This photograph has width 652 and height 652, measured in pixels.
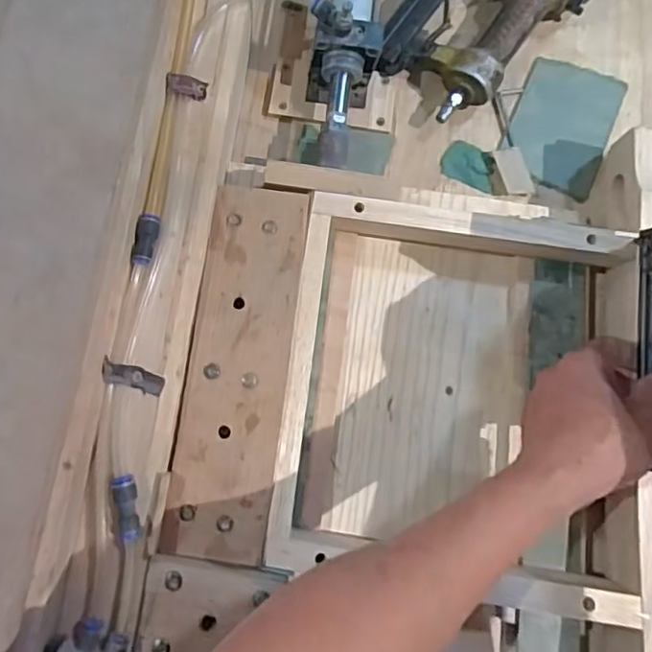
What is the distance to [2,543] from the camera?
0.37 m

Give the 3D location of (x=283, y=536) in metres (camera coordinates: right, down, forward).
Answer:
(-0.037, 0.149, 0.472)

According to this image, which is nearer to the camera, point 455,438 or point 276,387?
point 276,387

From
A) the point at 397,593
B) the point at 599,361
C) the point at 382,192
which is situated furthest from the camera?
the point at 382,192

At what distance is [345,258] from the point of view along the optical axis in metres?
0.54

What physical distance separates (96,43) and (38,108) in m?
0.06

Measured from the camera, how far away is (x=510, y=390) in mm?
554

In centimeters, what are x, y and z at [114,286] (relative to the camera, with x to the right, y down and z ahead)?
(-15.8, -3.1, 42.5)

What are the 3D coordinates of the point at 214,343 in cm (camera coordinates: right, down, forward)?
(-9.2, 1.1, 47.5)

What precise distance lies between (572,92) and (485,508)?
0.43 metres

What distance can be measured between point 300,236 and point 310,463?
18.8cm

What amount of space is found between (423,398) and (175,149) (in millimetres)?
301

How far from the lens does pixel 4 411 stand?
377 millimetres

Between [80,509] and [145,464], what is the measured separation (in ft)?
0.17

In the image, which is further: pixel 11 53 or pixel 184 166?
pixel 184 166

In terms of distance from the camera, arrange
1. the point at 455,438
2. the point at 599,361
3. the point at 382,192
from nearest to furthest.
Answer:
the point at 599,361 < the point at 382,192 < the point at 455,438

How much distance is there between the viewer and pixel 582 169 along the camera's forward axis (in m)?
0.60

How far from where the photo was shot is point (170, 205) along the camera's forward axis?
0.46 metres

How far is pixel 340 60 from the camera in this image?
516 millimetres

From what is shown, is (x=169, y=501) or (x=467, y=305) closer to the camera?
(x=169, y=501)

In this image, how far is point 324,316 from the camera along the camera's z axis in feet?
1.74

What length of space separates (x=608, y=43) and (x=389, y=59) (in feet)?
0.77

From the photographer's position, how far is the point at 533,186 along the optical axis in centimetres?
59.1
